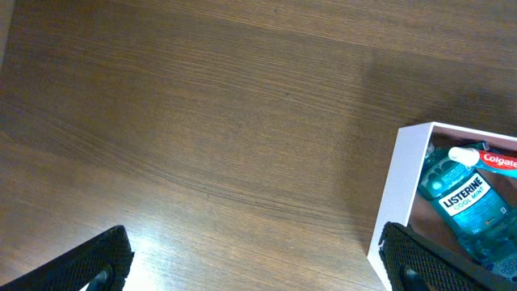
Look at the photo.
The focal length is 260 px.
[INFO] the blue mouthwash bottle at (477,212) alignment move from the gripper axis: 10 in to the right and 6 in down
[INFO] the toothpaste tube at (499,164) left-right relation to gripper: Right
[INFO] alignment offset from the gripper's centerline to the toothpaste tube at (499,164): 11 in to the right and 3 in down
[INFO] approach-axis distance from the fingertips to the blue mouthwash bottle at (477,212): 7 in
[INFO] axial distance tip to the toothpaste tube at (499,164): 7 in
